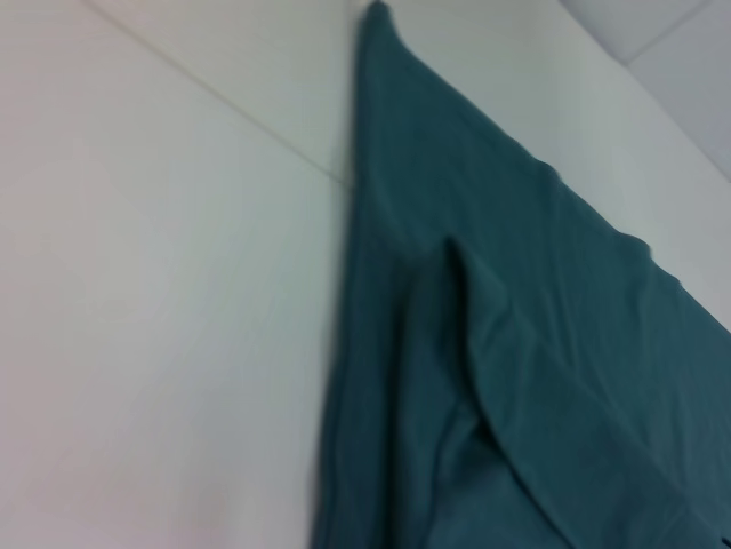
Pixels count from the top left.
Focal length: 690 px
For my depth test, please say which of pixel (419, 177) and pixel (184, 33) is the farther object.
pixel (419, 177)

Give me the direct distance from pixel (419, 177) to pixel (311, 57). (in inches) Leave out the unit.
3.4

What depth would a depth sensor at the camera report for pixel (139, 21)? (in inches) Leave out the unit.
11.6

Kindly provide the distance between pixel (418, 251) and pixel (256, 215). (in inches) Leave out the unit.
3.9

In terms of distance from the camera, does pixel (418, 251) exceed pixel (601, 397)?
no

